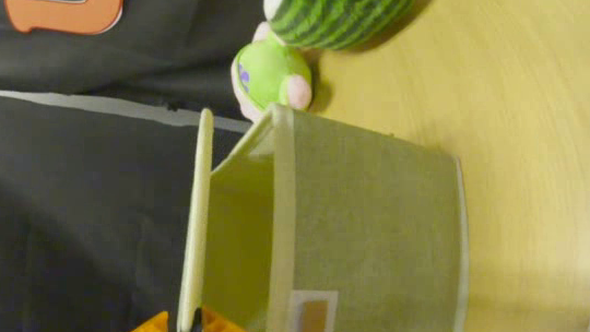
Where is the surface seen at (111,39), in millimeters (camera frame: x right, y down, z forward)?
(-419, -362, 736)

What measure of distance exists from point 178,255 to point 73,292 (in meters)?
0.350

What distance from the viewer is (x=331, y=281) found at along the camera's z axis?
0.195 metres

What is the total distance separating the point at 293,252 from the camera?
0.623 feet

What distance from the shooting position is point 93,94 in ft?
3.108

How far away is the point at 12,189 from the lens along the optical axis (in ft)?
2.651

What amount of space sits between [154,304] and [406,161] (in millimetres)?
945

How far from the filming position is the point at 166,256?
0.946 m

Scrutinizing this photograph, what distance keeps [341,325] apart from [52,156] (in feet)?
3.241

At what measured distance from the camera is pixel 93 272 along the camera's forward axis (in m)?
0.873

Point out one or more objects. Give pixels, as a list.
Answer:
- tabletop (543, 74)
- storage box lid (195, 228)

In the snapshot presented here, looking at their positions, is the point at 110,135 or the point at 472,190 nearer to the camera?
the point at 472,190

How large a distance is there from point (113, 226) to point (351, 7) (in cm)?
89.4

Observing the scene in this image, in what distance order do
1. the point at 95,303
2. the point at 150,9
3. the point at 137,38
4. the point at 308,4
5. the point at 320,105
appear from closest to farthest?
the point at 308,4, the point at 320,105, the point at 150,9, the point at 137,38, the point at 95,303

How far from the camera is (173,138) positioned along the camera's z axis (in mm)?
965

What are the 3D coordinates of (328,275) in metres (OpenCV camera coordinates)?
(0.022, 0.070, 0.196)

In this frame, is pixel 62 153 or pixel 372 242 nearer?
pixel 372 242

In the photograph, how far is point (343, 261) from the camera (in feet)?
0.666
